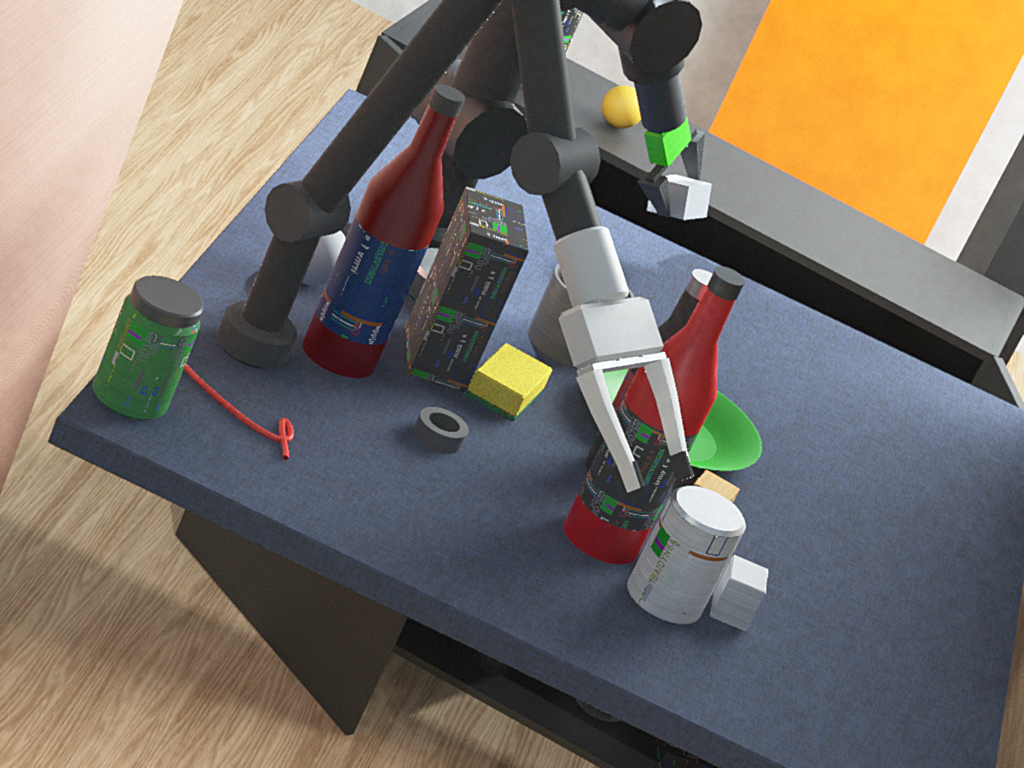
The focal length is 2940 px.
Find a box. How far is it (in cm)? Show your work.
Pixel: (466, 289)
Endpoints: (427, 380), (505, 200)
Size in the image = √((505 - 427)² + (380 - 200)²) = 196 px
Real size ≈ 19.3 cm
Distance from the camera = focal length × real size / size in the image = 2940 × 19.3 / 196 = 289.5 cm
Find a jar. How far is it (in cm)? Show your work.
Pixel: (148, 348)
Endpoints: (122, 416), (174, 280)
Size in the image = √((174 - 122)² + (416 - 280)²) = 146 px
Real size ≈ 13.0 cm
Distance from the camera = focal length × real size / size in the image = 2940 × 13.0 / 146 = 261.8 cm
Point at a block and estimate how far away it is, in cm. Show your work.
Pixel: (739, 593)
Endpoints: (724, 622), (753, 564)
Size in the image = √((753 - 724)² + (622 - 564)²) = 65 px
Real size ≈ 6.1 cm
Distance from the camera = focal length × real size / size in the image = 2940 × 6.1 / 65 = 275.9 cm
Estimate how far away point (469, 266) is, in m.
2.84
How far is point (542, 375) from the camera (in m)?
2.94
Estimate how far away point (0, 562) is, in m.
3.99
